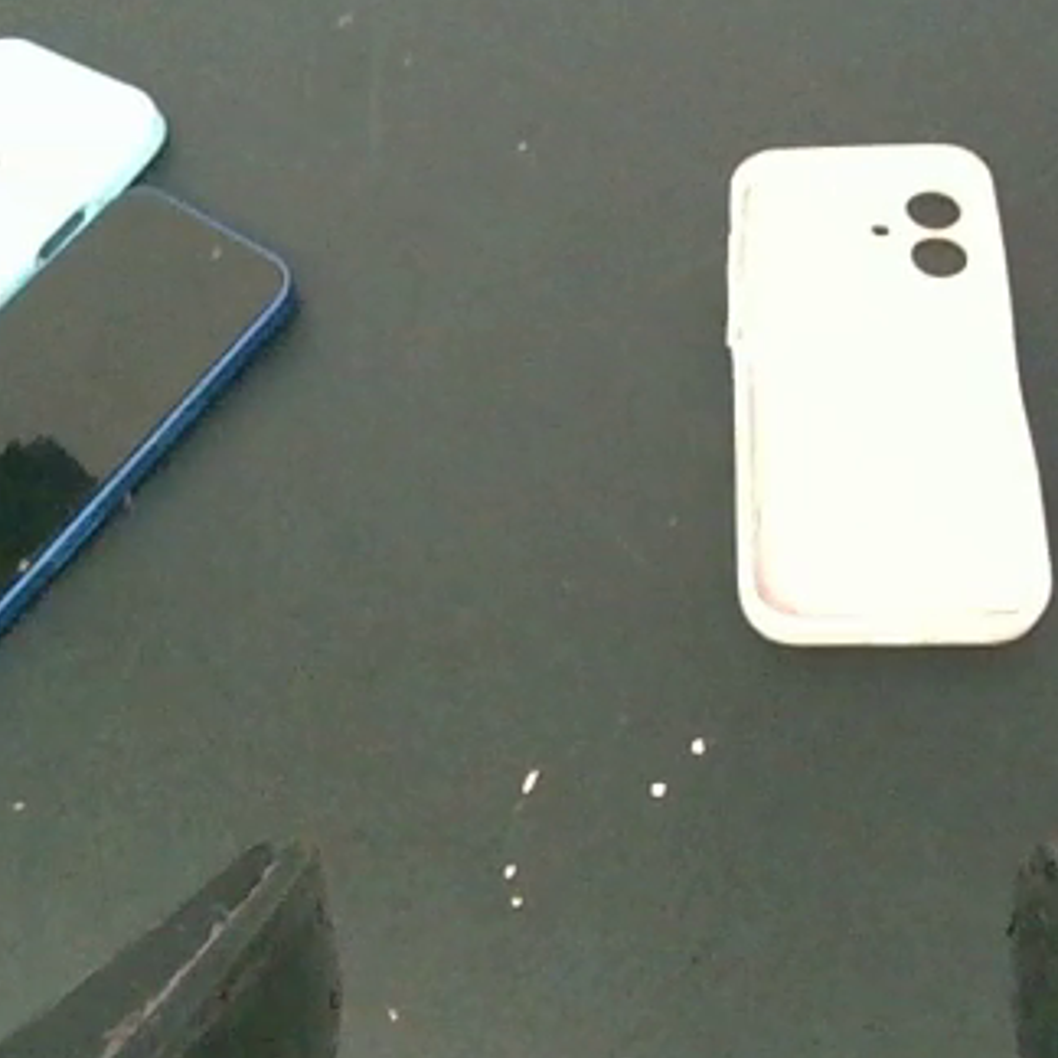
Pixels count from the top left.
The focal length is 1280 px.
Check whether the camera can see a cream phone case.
Yes
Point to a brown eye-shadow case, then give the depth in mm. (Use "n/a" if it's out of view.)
n/a
